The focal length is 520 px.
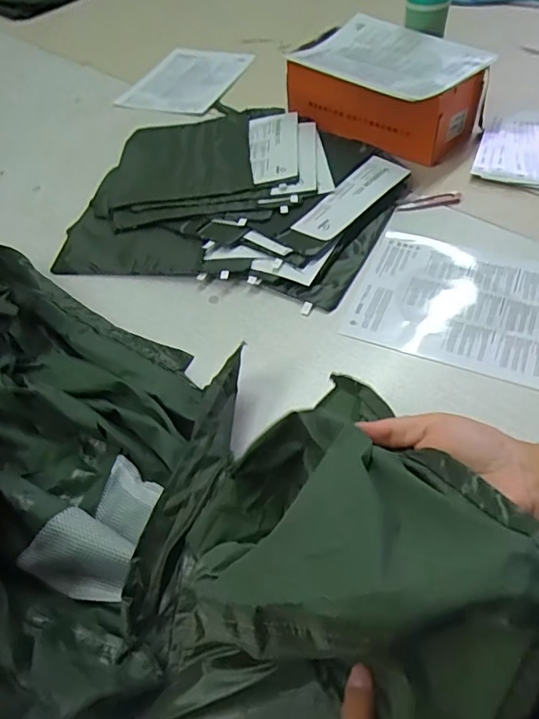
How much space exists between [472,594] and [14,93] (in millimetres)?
1277

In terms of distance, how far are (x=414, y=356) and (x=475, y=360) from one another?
6.9 centimetres

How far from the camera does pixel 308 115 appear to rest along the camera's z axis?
37.02 inches

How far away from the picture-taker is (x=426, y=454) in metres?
0.30

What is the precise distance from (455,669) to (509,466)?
0.378ft

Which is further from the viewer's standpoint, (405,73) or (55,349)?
(405,73)

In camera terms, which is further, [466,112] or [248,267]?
[466,112]

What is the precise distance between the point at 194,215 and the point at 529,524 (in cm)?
65.0

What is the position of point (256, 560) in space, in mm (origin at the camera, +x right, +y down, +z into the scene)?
(-6, 97, 253)

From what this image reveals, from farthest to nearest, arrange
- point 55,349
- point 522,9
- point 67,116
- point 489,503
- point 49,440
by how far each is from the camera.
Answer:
1. point 522,9
2. point 67,116
3. point 55,349
4. point 49,440
5. point 489,503

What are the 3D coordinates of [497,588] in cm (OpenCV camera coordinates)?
(9.7, 9.8, 22.3)

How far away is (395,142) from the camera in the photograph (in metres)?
0.88

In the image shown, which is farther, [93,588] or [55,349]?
[55,349]

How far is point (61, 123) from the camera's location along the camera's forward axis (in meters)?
1.05

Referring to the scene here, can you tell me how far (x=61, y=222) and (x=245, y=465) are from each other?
0.60 metres

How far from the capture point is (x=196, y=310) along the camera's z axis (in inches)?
26.98

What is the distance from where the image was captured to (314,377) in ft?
1.98

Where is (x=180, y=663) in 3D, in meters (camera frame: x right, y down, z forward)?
(-0.064, 0.219, 0.376)

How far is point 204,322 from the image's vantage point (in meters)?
0.67

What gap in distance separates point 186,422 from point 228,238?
31.0cm

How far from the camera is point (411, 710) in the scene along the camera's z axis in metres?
0.28

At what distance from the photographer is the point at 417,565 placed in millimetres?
229

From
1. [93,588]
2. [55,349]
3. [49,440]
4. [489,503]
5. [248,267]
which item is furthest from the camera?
[248,267]
